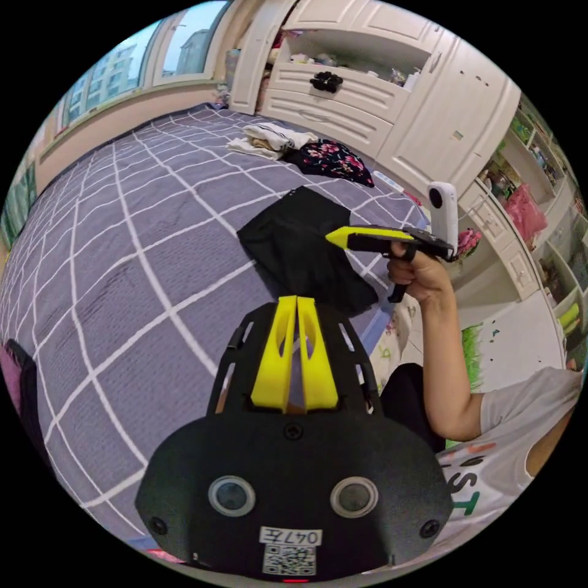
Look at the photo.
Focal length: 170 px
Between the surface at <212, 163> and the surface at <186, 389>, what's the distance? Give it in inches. 24.9 inches
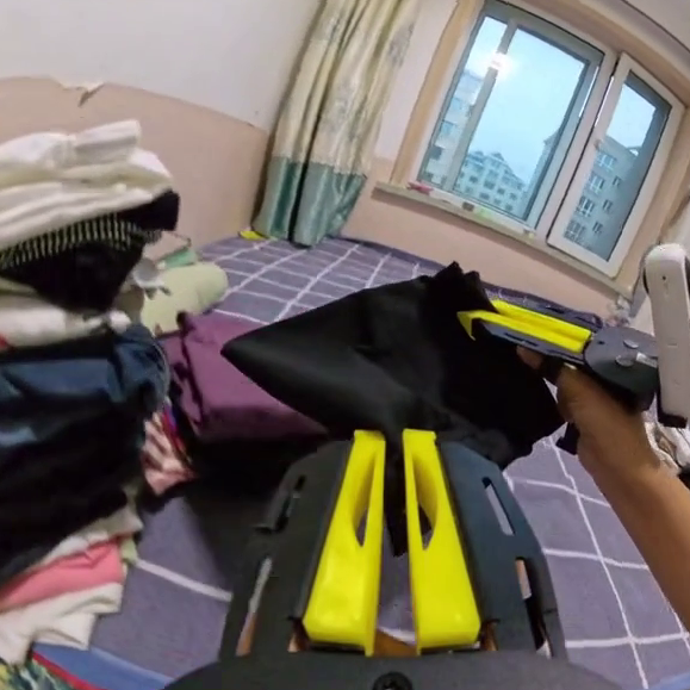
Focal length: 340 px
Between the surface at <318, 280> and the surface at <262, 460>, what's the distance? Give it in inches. 37.1 inches
